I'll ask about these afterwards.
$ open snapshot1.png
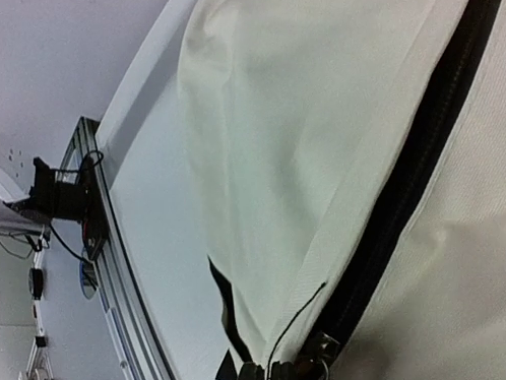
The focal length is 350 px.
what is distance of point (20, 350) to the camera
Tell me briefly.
144.5 cm from the camera.
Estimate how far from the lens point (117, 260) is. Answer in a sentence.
Point (117, 260) sits about 46.2 cm away.
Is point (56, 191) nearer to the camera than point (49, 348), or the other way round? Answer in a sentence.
I'd say point (56, 191).
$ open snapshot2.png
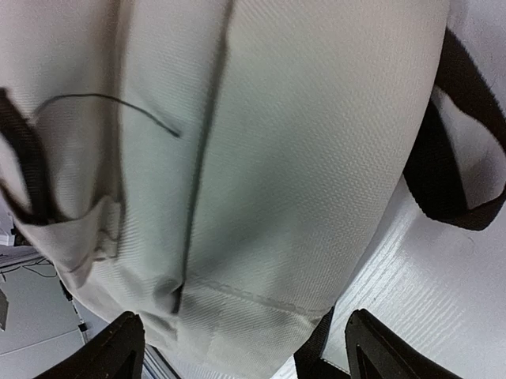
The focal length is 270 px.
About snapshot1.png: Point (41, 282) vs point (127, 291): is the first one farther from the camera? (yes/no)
yes
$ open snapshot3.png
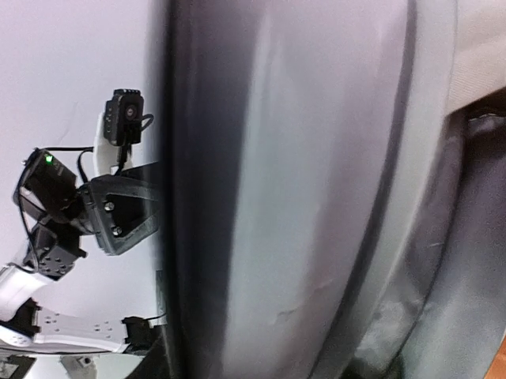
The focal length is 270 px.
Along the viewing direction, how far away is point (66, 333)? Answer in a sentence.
I'd estimate 41.5 cm.
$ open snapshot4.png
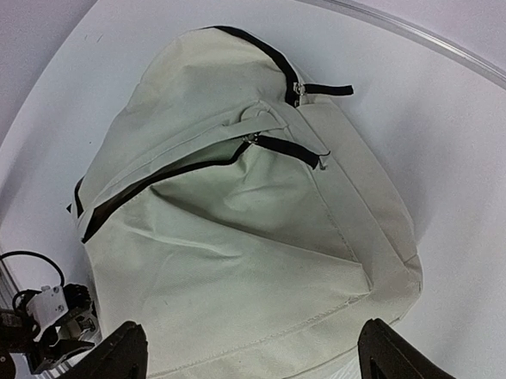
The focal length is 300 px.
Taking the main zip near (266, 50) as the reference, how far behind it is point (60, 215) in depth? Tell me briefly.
Roughly 15.4 cm.
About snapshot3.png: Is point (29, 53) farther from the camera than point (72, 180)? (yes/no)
yes
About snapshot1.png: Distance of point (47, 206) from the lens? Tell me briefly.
Close to 47.5 cm.
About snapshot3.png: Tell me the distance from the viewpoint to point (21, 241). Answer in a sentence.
The depth is 49.1 cm.
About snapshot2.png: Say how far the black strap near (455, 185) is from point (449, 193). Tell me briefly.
About 0.4 cm, straight-line.
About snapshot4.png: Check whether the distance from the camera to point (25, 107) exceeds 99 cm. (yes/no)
no
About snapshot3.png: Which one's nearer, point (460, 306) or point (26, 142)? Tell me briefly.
Going with point (460, 306).
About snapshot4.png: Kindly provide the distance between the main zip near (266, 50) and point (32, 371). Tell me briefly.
About 47.4 cm, straight-line.
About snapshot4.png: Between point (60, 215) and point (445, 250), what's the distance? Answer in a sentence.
The distance is about 56.3 cm.
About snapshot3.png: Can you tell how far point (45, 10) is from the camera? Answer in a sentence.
The depth is 35.7 cm.
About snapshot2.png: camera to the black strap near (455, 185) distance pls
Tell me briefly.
Around 9.6 cm.
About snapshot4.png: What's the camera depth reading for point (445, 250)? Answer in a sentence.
The depth is 27.4 cm.
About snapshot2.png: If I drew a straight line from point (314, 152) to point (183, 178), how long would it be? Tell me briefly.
Estimated: 5.0 cm.
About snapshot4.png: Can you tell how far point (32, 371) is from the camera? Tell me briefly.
Roughly 25.3 cm.
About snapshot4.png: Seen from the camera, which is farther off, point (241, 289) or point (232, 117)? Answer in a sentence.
My answer is point (232, 117).
